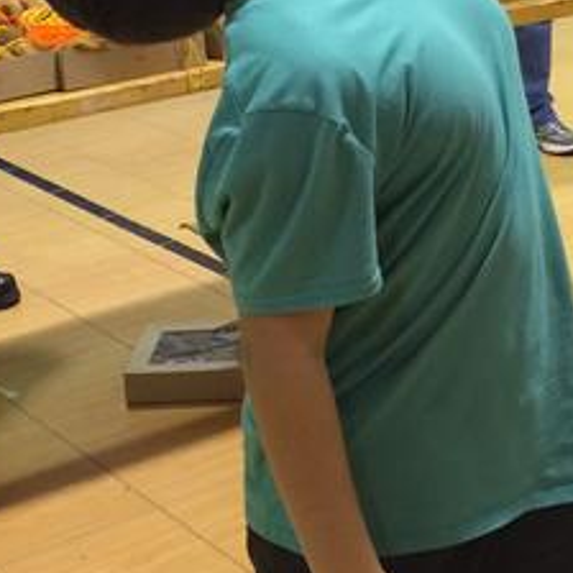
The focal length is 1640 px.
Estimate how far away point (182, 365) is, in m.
3.273
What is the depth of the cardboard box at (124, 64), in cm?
292.8
